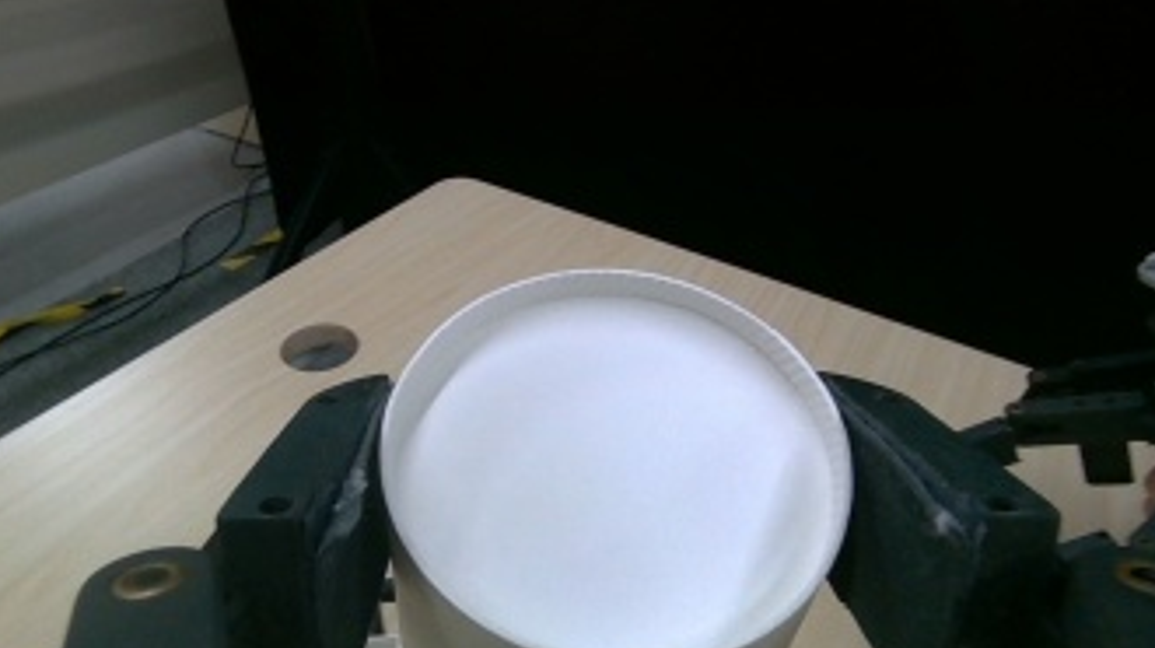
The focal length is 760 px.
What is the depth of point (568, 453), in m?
0.087
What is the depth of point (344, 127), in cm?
149.8
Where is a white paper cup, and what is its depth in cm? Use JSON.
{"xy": [614, 443], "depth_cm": 8.7}
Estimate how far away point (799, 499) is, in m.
0.084
